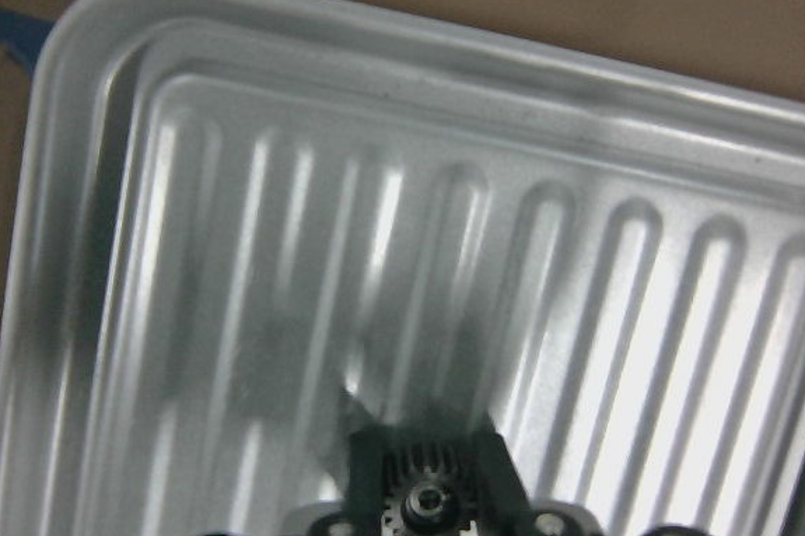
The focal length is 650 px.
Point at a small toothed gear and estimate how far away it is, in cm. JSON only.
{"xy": [429, 489], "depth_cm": 14.2}
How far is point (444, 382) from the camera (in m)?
0.154
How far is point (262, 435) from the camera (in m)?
0.155
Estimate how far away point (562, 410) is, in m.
0.156
